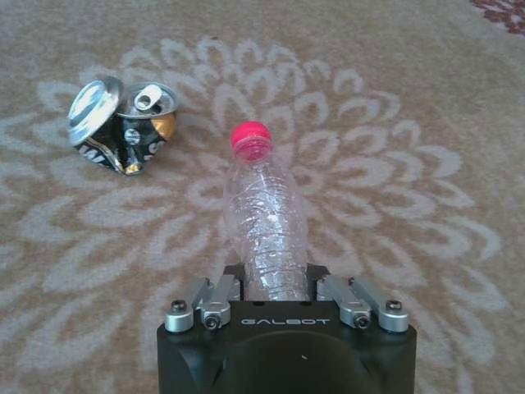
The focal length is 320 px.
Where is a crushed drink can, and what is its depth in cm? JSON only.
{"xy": [123, 122], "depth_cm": 24.7}
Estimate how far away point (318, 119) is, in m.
0.344
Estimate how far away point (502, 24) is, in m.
0.563
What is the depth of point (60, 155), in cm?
26.3
